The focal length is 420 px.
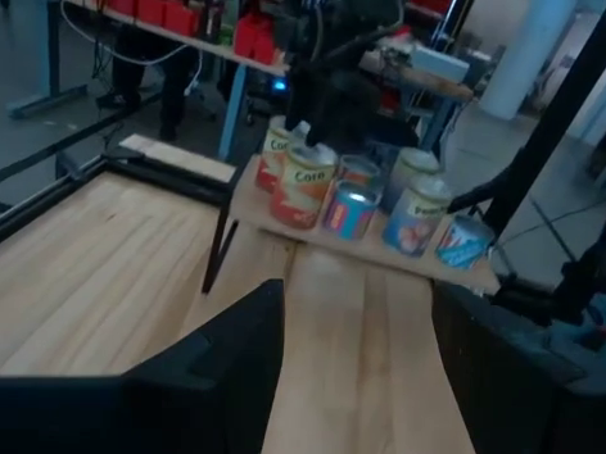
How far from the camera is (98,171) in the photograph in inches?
31.27

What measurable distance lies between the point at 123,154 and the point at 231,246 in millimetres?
315

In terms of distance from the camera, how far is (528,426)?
6.4 centimetres

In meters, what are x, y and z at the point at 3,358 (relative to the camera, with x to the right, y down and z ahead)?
(-0.319, 0.141, 0.459)

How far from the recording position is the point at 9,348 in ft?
1.542

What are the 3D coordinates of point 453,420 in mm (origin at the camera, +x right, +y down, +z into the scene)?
(207, 265, 551)

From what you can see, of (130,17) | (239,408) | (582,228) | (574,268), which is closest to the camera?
(239,408)

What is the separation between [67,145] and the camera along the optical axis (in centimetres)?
250.7

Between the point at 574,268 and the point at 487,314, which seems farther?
the point at 574,268

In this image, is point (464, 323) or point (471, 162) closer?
point (464, 323)

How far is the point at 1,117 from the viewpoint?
8.343 feet

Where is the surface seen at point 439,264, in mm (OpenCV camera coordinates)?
(197, 55, 586)

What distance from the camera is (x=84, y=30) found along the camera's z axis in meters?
2.554

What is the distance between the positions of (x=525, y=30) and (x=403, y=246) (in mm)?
4757

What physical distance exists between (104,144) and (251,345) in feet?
9.498

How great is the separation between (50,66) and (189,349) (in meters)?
3.365

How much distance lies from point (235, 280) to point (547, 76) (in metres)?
5.160

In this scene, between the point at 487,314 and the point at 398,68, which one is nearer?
the point at 487,314

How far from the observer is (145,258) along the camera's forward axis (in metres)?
0.647

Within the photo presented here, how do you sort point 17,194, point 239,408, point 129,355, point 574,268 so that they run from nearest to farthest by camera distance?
point 239,408
point 129,355
point 574,268
point 17,194

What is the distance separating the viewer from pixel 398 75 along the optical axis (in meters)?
2.159

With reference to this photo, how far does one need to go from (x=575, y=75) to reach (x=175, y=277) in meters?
0.684

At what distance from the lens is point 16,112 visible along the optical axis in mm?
2570
